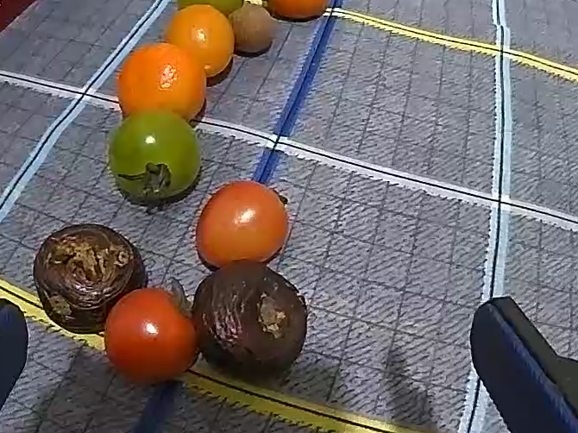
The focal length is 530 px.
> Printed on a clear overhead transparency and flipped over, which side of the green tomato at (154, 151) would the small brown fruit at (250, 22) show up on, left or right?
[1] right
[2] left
[2] left
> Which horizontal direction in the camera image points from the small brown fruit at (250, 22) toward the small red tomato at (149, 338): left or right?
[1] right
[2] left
[2] left
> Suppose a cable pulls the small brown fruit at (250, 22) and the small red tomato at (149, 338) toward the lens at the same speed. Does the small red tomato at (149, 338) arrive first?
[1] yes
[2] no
[1] yes
